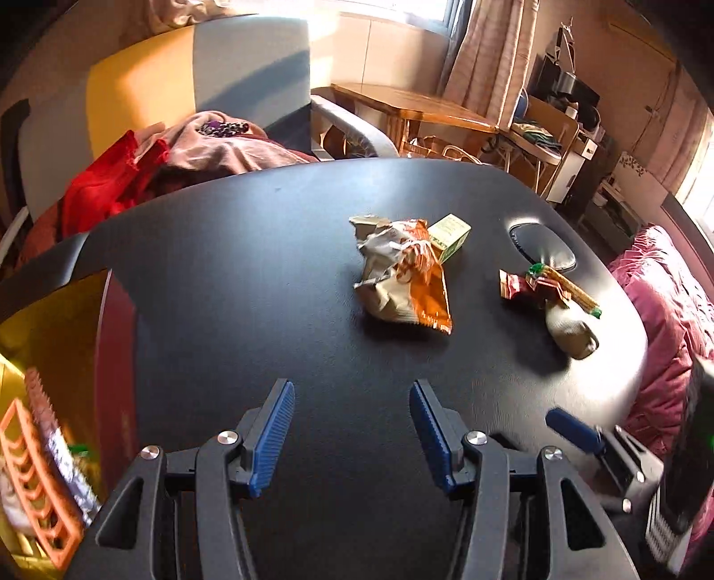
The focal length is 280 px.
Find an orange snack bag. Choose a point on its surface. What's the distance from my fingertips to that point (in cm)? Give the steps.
Where the fingertips would meet: pixel (351, 383), depth ≈ 13.1 cm
Orange snack bag: pixel (402, 287), depth ≈ 22.3 cm
Forward = object depth - fingertip depth = 22.3 - 13.1 = 9.2 cm
Right of the fingertips ≈ 4.2 cm
Down from the fingertips ≈ -5.5 cm
Straight-line distance = √(forward² + right² + down²) = √(9.2² + 4.2² + (-5.5)²) = 11.5 cm
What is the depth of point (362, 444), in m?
0.17
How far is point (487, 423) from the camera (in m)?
0.19
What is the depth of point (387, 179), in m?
0.38
